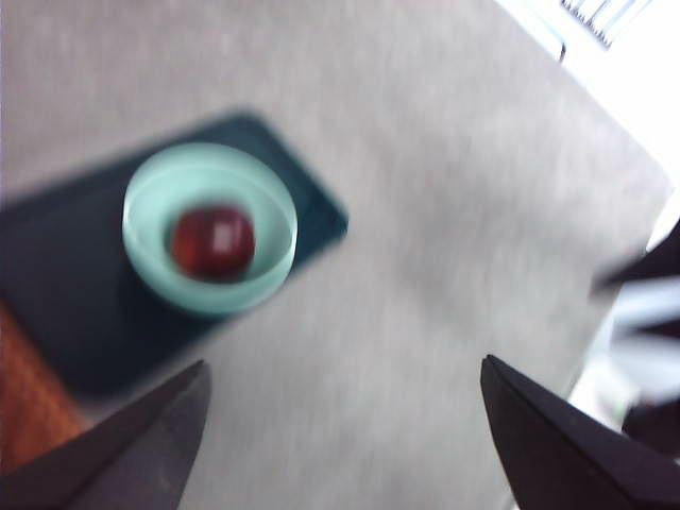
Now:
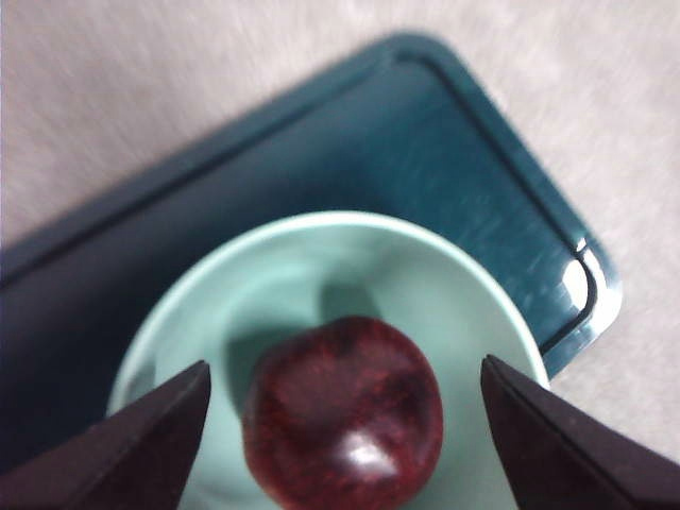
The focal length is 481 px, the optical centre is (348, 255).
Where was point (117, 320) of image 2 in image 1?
[106, 220]
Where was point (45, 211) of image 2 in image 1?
[68, 175]
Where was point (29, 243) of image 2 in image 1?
[62, 186]
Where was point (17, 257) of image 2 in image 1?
[56, 191]
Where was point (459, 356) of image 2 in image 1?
[270, 229]
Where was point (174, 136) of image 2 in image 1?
[131, 149]
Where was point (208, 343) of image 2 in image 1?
[152, 229]
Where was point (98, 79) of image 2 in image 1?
[93, 124]
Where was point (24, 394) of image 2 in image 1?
[61, 246]
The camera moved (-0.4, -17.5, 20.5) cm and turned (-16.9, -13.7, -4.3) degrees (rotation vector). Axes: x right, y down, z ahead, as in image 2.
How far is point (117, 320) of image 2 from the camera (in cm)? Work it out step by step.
In image 1: (106, 220)
Lens distortion: small
Without the rotation = (106, 220) rotated by (16.9, 13.7, 4.3) degrees = (234, 65)
Disparity in y = 65 - 320 = -255 px
Pixels from centre = 65 - 255 = -190 px
Depth = (focal length * move down - pixels from centre * move ahead) / disparity = (481 * (-17.5) - (-190) * 20.5) / (-255) = (-8417.5 - (-3895)) / (-255) = -4522.5 / (-255) = 17.7 cm
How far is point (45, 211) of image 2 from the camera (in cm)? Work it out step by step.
In image 1: (68, 175)
Lens distortion: small
Without the rotation = (68, 175) rotated by (16.9, 13.7, 4.3) degrees = (198, 16)
Disparity in y = 16 - 211 = -195 px
Pixels from centre = 16 - 255 = -239 px
Depth = (focal length * move down - pixels from centre * move ahead) / disparity = (481 * (-17.5) - (-239) * 20.5) / (-195) = (-8417.5 - (-4899.5)) / (-195) = -3518 / (-195) = 18.0 cm
